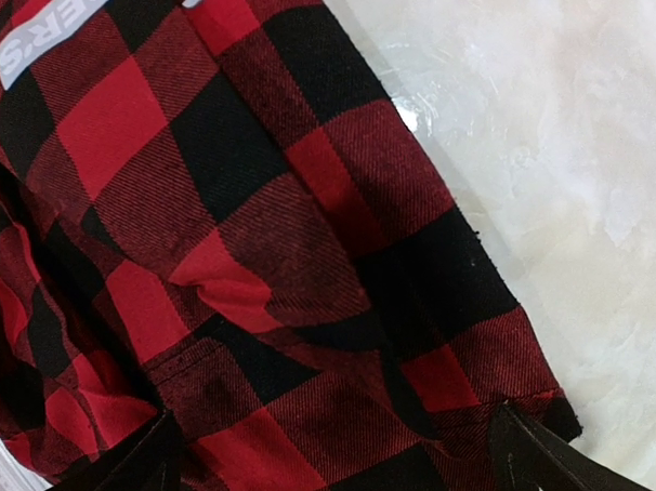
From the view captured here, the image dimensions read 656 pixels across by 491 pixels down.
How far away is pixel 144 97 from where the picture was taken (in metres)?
0.101

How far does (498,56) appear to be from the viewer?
4.06 inches

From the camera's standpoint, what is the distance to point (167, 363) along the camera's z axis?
12.6cm

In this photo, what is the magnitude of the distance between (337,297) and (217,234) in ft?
0.118

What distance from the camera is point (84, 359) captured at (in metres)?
0.119

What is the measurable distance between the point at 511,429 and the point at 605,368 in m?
0.068

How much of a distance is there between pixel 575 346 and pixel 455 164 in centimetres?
8.1

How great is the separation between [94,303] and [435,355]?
0.472ft

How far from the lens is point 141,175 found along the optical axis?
0.100 metres

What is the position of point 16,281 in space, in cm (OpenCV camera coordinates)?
(-14.8, 1.7, 13.2)

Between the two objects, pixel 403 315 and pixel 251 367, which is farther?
pixel 251 367

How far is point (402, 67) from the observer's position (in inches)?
4.33

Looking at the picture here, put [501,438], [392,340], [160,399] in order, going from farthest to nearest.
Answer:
[160,399] → [392,340] → [501,438]

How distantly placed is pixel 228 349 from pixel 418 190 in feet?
0.273

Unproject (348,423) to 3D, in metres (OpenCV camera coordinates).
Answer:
(0.007, 0.062, 0.118)

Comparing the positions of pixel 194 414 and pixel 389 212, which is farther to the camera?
pixel 194 414

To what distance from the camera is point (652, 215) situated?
0.326ft

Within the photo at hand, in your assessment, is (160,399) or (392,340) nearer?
(392,340)

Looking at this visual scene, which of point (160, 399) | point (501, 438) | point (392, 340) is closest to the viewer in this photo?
point (501, 438)

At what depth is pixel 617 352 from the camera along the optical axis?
0.357 feet

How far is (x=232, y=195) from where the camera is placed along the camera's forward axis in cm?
9.5

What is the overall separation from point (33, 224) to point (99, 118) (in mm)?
86

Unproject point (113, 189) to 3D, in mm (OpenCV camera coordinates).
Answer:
(-67, -17, 100)
